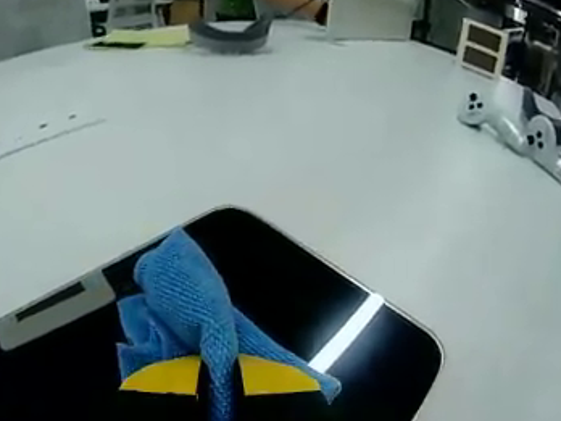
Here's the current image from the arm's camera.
**Give the depth of the crumpled blue cleaning cloth at <195, 331> relative to the camera.
A. 11cm
B. 24cm**
A. 11cm

**Say how far the spot at <166, 241> is from the round white bench at <321, 150>.
A. 13cm
B. 20cm
C. 30cm**
B. 20cm

**How far into the scene is the spot at <54, 166>, counting from the camera?
A. 51cm
B. 23cm
C. 11cm**
B. 23cm

**Give the depth of the round white bench at <321, 150> relative to the camera.
A. 31cm
B. 4cm
C. 7cm
D. 15cm**
A. 31cm

**please estimate depth for the spot at <416, 249>
A. 22cm
B. 11cm
C. 42cm
D. 6cm**
A. 22cm

**checking depth order, the spot at <182, 365> or the spot at <42, 157> nearer the camera?
A. the spot at <182, 365>
B. the spot at <42, 157>**
A. the spot at <182, 365>

**Is the spot at <444, 307> less than 9cm away from where the picture was taken?
A. Yes
B. No**
B. No

